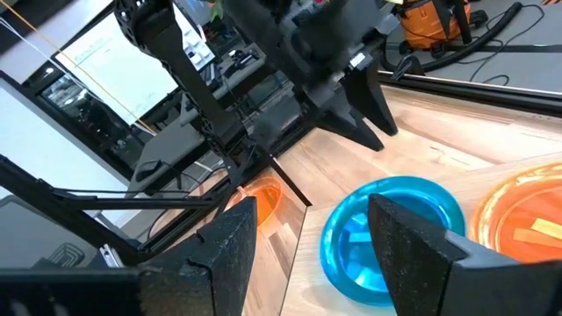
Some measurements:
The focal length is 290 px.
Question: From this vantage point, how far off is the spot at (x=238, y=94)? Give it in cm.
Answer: Around 99.6 centimetres

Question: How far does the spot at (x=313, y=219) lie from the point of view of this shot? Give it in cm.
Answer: Around 41.3 centimetres

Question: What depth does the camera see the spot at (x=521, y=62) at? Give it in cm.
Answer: Around 178.6 centimetres

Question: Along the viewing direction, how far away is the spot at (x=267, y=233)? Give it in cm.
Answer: Around 52.6 centimetres

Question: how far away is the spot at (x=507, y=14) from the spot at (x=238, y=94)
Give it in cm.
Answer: Around 240.2 centimetres

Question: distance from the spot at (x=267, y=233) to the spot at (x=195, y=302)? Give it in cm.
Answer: Around 48.8 centimetres

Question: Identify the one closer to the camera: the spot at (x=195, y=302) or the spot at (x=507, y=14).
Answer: The spot at (x=195, y=302)

